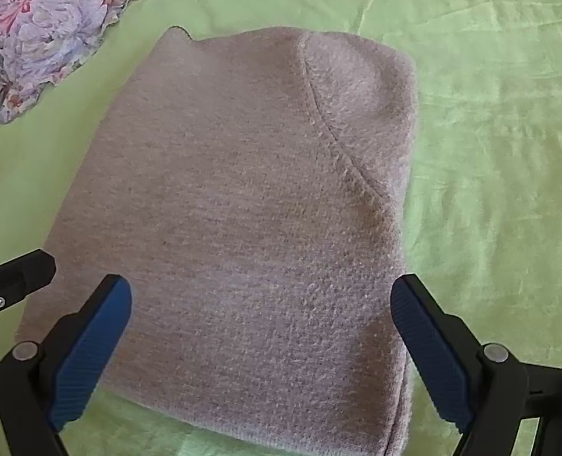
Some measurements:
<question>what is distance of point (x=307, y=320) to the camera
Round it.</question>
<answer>about 16 cm</answer>
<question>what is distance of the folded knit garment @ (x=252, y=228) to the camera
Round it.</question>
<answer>about 18 cm</answer>
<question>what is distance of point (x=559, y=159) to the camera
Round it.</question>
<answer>about 20 cm</answer>
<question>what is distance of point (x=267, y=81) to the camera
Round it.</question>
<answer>about 24 cm</answer>
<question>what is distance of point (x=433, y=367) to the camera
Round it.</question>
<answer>about 8 cm</answer>
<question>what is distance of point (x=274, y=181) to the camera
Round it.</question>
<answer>about 19 cm</answer>
